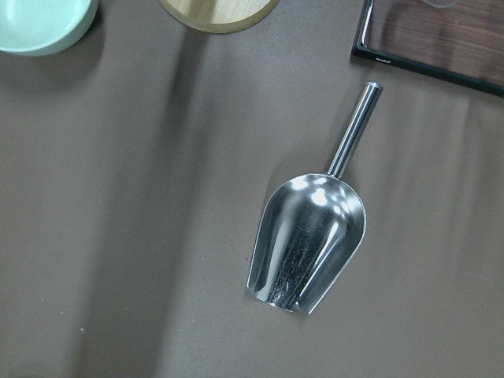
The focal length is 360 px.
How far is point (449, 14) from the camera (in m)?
0.388
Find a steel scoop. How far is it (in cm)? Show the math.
Pixel: (309, 240)
Edges: (296, 177), (365, 223)
Size in pixels = √((365 - 296)² + (223 - 177)²) = 83 px
Actual size ≈ 7.9 cm
Depth = focal length × actual size / size in pixels = 360 × 7.9 / 83 = 34.3 cm
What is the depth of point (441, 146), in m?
0.392
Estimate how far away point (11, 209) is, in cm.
37.1
